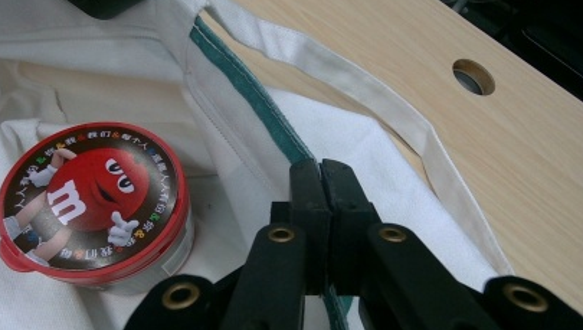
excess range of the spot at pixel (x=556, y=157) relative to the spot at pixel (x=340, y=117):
108 mm.
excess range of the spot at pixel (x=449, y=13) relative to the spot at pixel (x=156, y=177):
248 mm.
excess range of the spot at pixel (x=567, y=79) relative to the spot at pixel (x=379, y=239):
786 mm.
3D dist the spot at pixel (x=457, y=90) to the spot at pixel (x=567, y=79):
815 mm.
